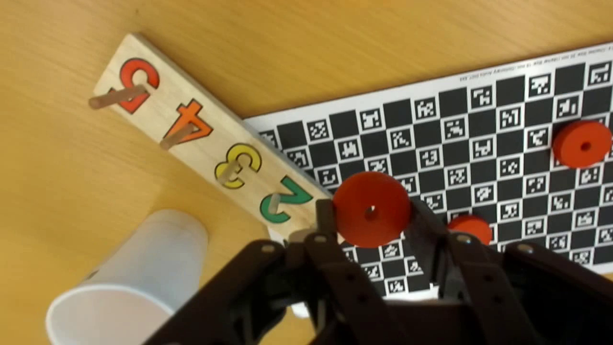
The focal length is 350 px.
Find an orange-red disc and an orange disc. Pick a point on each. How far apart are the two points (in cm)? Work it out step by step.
Orange-red disc: at (469, 224), depth ≈ 28.3 cm
Orange disc: at (582, 142), depth ≈ 25.5 cm
Difference across the image ≈ 9.4 cm
Depth difference = 28.3 - 25.5 = 2.8 cm
Total distance = sqrt(difference across the image^2 + depth difference^2) = sqrt(9.4^2 + 2.8^2) = 9.8 cm
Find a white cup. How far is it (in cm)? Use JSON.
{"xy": [113, 309], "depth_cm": 26.1}
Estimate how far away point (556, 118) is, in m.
0.258
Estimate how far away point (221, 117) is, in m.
0.249
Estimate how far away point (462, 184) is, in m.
0.280
